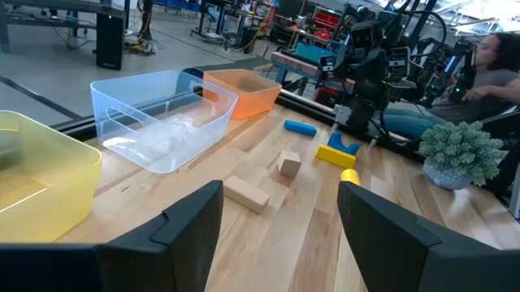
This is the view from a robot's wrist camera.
Query: What two moves in the plane at right angles to the fingers would put the TCP in line with the pale block @ (249, 195)? Answer in mm. Digits only. Count right and down as positive.
Result: (-26, +117)
Query: Moving forward 400 mm along where it's aimed, does the hand stay short of the translucent yellow bin @ (49, 163)? Write 1 for yes and 0 for no.
Result: 0
Query: Does the translucent yellow bin @ (49, 163) lie on the left-hand or right-hand side of the gripper?
Result: left
Query: Is the yellow block @ (335, 156) on the left or right of the gripper as seen in the photo?
Result: right
